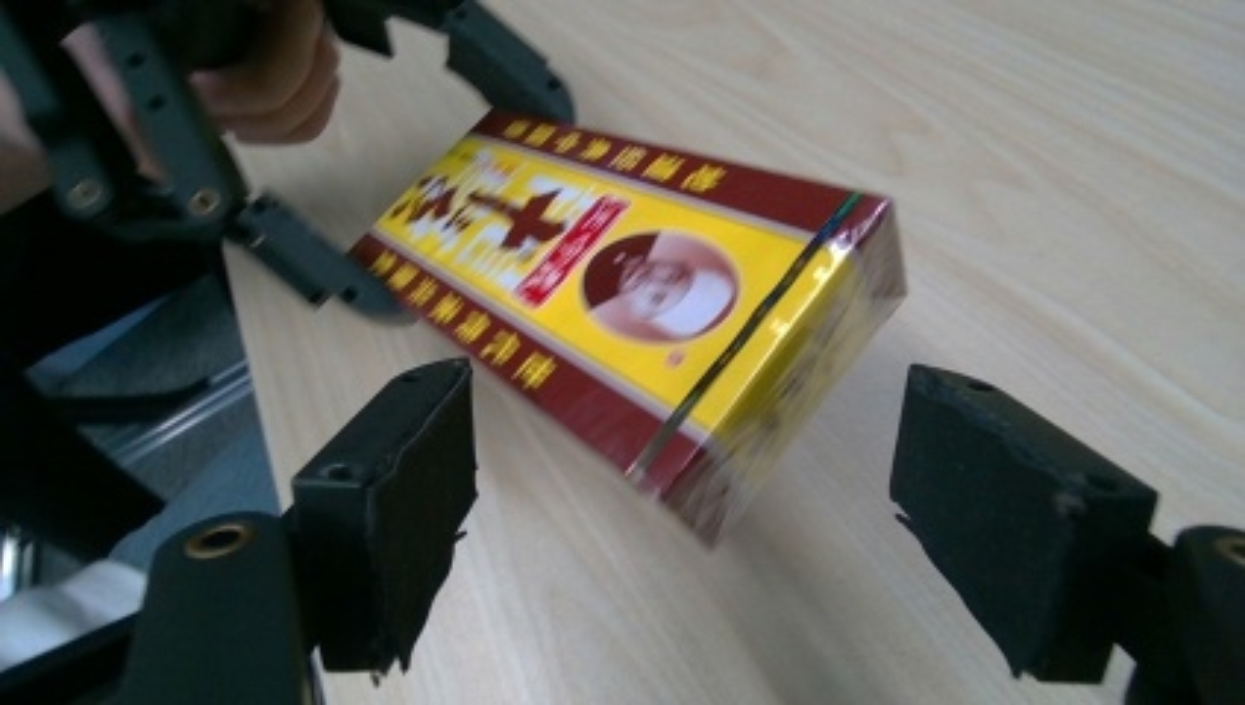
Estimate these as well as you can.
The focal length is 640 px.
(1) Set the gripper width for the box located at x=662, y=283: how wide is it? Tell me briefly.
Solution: The span of the box located at x=662, y=283 from edge to edge is 5.7 centimetres.
